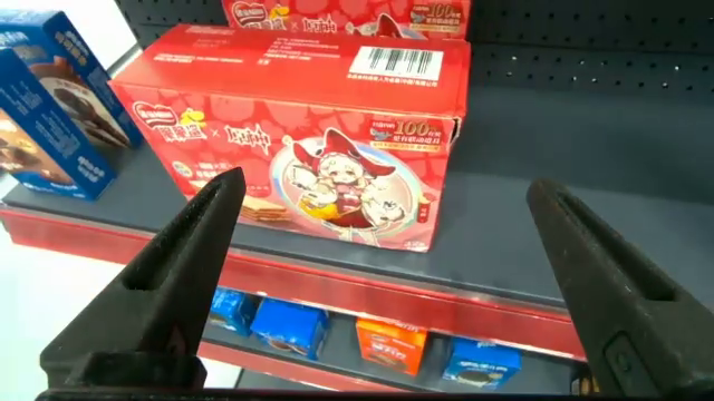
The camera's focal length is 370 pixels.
Measure the straight-line distance from pixel <79, 242> to pixel <247, 309>. Give it in m. A rough figure will do. Just the number.
Answer:
0.33
How far from pixel <673, 94> is pixel <676, 309> (m)? A rough figure will do. Just the number.
Answer:
0.50
What's the camera-distance offset of pixel <247, 309> beyond pixel <673, 94> (m)? A rough figure will do. Just the number.
Answer:
0.22
Pixel <348, 342> and pixel <142, 214>: which one is nearer to the camera?
Answer:
pixel <142, 214>
Camera distance of pixel <676, 309> (m)? A rough figure will do. Just the number.
Answer:
0.08
